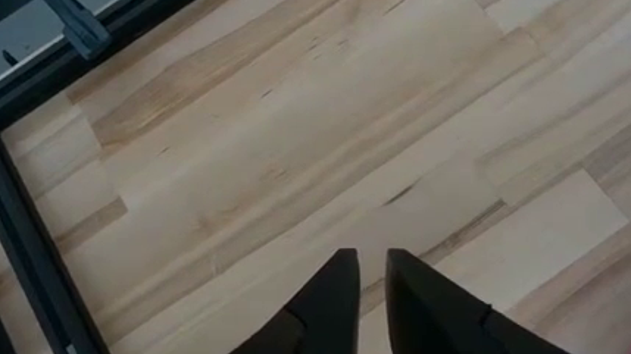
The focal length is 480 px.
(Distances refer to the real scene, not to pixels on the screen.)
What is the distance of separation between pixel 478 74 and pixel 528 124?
0.150 ft

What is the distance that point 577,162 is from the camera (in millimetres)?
287

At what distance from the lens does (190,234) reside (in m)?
0.312

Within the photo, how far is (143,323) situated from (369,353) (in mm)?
144

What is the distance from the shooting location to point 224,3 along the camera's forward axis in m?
0.351

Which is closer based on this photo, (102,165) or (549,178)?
(549,178)

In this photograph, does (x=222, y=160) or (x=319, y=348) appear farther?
(x=222, y=160)

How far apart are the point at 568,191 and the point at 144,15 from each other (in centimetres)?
30.9

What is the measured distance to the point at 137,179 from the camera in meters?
0.327

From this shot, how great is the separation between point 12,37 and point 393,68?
1.445 m

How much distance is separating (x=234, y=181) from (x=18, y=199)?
146mm

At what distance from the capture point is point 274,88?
32.9 cm

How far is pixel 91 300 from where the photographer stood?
31.1 cm

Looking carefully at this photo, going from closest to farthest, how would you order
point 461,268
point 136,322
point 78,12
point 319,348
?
point 319,348
point 461,268
point 136,322
point 78,12

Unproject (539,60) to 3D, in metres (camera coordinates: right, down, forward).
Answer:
(0.146, -0.076, 0.306)

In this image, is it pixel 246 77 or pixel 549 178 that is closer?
pixel 549 178

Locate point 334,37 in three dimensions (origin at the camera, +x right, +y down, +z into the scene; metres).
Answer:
(0.014, -0.096, 0.331)

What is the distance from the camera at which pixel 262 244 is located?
0.304 m

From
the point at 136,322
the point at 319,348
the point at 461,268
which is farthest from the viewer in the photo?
the point at 136,322

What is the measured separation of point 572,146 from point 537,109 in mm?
32

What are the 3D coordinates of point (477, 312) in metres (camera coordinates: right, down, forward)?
(0.025, 0.021, 0.072)

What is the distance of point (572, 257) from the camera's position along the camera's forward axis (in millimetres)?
274

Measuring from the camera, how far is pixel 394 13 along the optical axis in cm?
32.9
